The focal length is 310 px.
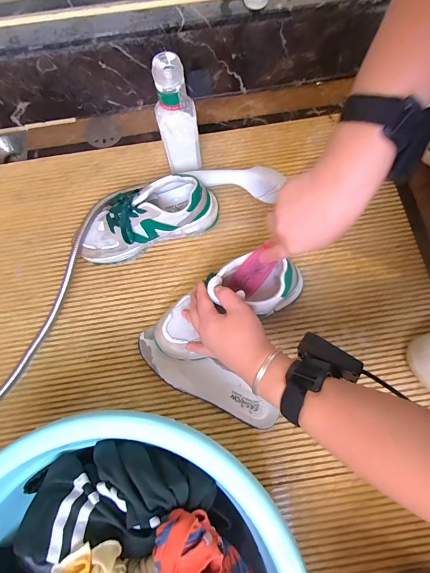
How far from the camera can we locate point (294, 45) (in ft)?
1.85

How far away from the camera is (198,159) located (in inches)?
20.79

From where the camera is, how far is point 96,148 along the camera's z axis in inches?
23.78

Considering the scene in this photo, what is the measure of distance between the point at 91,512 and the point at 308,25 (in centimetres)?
77.2

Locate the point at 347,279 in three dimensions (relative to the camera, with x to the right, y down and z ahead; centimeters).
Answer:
(22.2, -1.1, 51.1)

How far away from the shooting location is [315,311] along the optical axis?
1.629ft

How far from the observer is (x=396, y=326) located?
0.49 metres

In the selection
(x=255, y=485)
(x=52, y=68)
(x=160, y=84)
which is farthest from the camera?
(x=52, y=68)

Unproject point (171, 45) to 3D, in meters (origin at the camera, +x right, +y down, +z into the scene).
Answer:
(-0.076, -0.414, 0.525)

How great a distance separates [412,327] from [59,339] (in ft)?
1.85

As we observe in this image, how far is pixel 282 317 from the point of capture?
0.50 metres

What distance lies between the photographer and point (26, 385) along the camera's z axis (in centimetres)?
47.1

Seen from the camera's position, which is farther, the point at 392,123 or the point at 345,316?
the point at 345,316

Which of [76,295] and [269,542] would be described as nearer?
[269,542]

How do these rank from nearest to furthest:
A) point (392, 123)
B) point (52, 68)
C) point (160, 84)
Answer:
point (392, 123)
point (160, 84)
point (52, 68)

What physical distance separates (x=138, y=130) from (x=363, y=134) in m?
0.50

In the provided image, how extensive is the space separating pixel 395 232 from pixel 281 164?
0.778ft

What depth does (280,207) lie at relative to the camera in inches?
13.24

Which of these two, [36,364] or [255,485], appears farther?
[36,364]

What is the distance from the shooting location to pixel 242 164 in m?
0.58

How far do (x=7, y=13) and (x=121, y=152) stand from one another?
0.848ft

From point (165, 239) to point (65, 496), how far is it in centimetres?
37.7

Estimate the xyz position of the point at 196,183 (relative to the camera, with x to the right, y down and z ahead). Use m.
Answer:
(-0.028, -0.153, 0.453)
